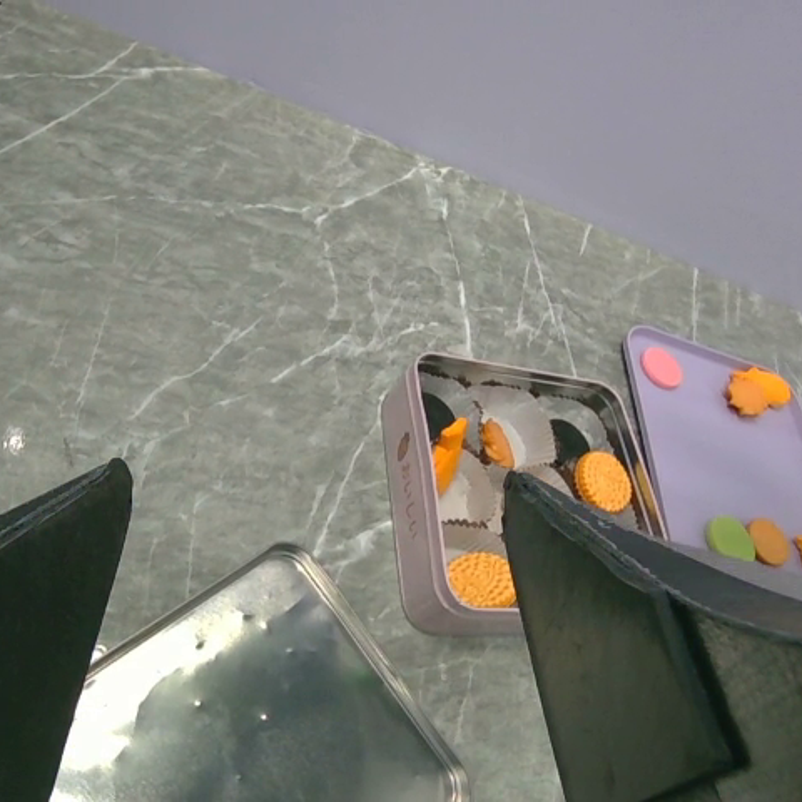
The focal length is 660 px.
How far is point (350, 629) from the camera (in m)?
0.40
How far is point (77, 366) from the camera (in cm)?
42.4
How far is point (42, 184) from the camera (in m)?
0.49
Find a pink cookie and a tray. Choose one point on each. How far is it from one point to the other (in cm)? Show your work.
Pink cookie: at (664, 371), depth ≈ 62.9 cm
Tray: at (259, 694), depth ≈ 36.0 cm
Gap in the image plane ≈ 40.6 cm
Depth gap = 62.9 - 36.0 = 26.9 cm
Straight-line distance = √(gap in the image plane² + depth gap²) = √(40.6² + 26.9²) = 48.7 cm
